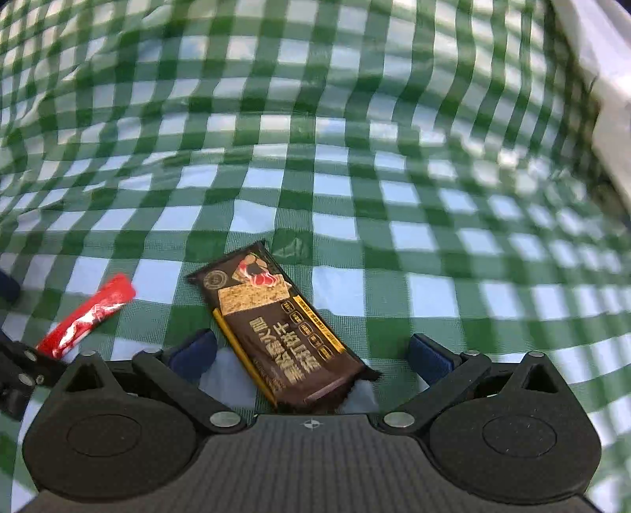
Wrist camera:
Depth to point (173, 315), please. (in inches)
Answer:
About 5.8 inches.
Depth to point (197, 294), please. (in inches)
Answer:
About 6.3 inches.
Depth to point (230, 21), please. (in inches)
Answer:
About 9.7 inches.
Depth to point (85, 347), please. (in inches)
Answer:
About 5.1 inches.
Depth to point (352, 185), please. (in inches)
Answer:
About 9.5 inches.
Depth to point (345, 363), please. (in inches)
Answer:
About 5.2 inches.
